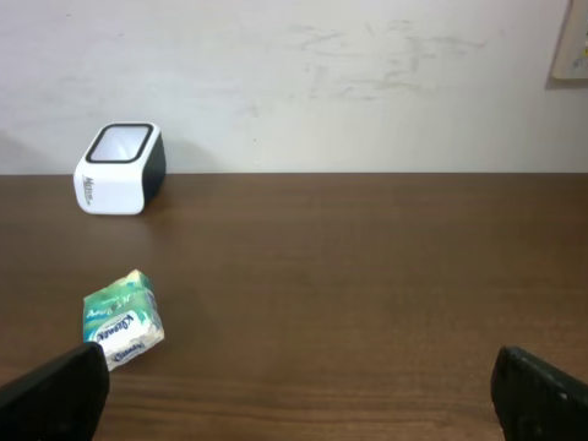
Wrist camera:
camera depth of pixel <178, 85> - 576 mm
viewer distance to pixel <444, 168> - 626 mm
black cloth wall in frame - no
